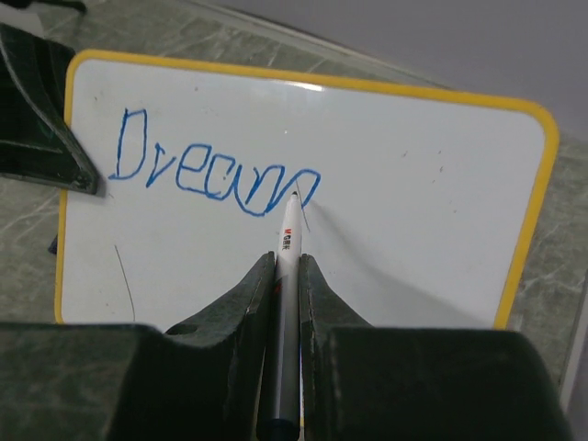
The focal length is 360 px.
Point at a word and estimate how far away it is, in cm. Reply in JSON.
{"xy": [211, 164], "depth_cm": 23.0}
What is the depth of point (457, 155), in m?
0.19
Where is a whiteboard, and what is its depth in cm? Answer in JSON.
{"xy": [424, 181], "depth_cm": 19.8}
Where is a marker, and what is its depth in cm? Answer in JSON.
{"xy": [278, 413], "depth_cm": 7.5}
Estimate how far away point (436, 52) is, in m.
0.57
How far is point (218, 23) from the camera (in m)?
0.69
